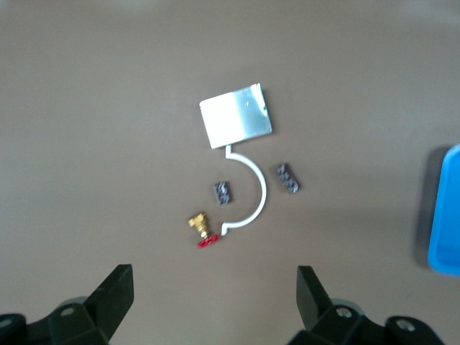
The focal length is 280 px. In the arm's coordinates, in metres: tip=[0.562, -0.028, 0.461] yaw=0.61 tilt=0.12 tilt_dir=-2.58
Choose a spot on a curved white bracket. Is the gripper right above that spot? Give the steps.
Curved white bracket: pixel (231, 154)
Going straight down, the gripper lands at: (253, 186)
Gap right in the image ≈ -0.046 m
Gap up in the image ≈ 0.070 m
Image right, in the arm's axes = (cos(yaw), sin(yaw)) = (cos(0.61), sin(0.61)) = (0.820, 0.573)
Image up, in the arm's axes = (-sin(yaw), cos(yaw)) = (-0.573, 0.820)
Move = gap right * image right + gap up * image up = -0.046 * (0.820, 0.573) + 0.070 * (-0.573, 0.820) = (-0.078, 0.031) m
Goal = tip + move = (0.562, -0.028) + (-0.078, 0.031) = (0.484, 0.003) m
Length of the move = sqrt((-0.078)^2 + 0.031^2) = 0.084 m
Lined up (within 0.02 m)? 0.084 >= 0.02, so no
